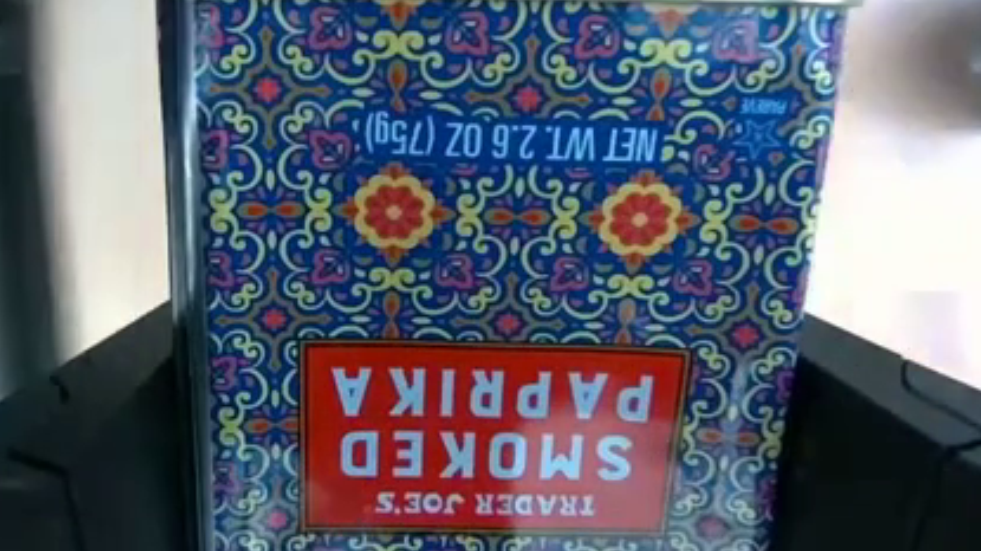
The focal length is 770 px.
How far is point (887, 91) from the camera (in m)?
0.227
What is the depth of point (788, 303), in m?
0.069
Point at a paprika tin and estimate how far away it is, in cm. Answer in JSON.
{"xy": [499, 273], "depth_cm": 6.8}
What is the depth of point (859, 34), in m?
0.224
